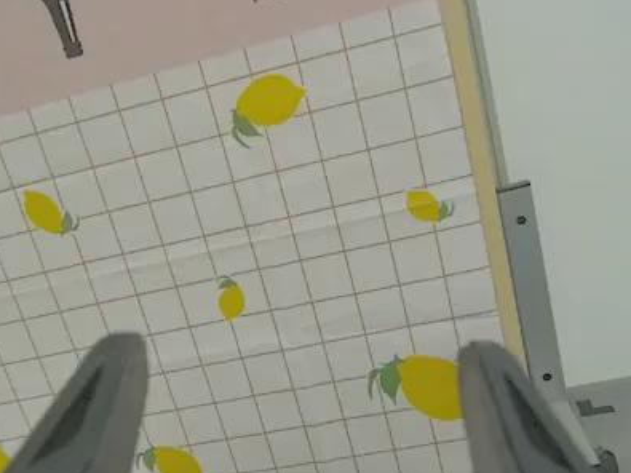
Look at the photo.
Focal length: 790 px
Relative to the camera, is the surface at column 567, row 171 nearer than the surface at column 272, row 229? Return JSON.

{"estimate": false}

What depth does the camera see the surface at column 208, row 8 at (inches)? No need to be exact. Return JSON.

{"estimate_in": 31}

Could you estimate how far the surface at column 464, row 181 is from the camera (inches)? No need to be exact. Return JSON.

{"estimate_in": 32}

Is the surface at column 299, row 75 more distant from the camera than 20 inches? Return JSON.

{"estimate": true}

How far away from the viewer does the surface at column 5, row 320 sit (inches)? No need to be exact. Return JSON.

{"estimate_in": 36}

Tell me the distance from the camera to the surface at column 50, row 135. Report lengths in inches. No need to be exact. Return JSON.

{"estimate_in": 33}

